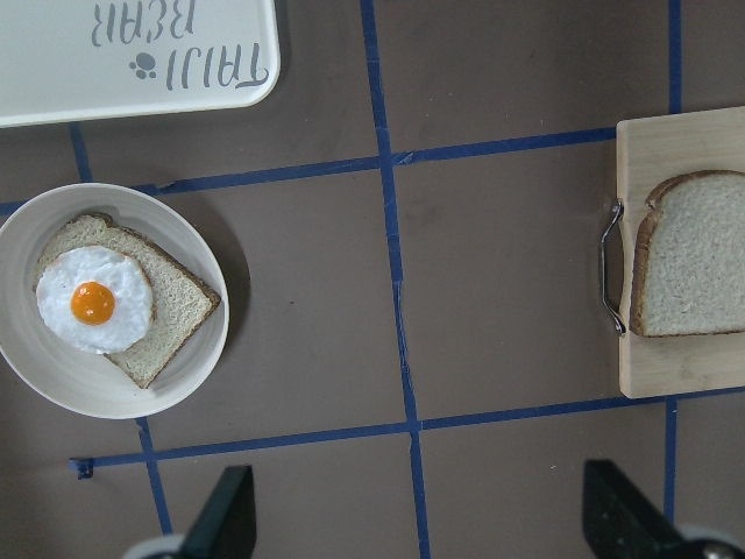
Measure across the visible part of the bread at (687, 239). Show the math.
Real span ≈ 13.2 cm
Endpoints: (687, 175), (687, 334)
Span in the image = 334 − 175 = 159 px
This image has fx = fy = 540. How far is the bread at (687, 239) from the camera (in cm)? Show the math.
Distance = focal length × real span / span in the image = 540 × 13.2 / 159 = 44.8 cm
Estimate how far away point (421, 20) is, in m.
0.416
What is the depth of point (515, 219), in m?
0.453
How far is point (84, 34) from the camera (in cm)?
41.4
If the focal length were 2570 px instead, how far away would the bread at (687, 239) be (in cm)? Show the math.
Distance = focal length × real span / span in the image = 2570 × 13.2 / 159 = 213.4 cm
